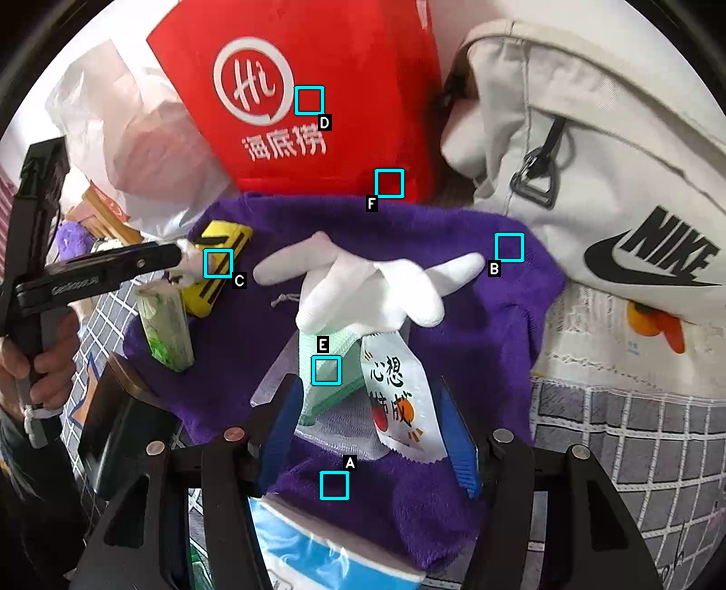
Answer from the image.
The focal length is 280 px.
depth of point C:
9.1 in
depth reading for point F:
8.2 in
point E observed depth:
5.6 in
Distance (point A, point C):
8.2 in
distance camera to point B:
6.6 in
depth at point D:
6.2 in
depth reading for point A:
5.0 in
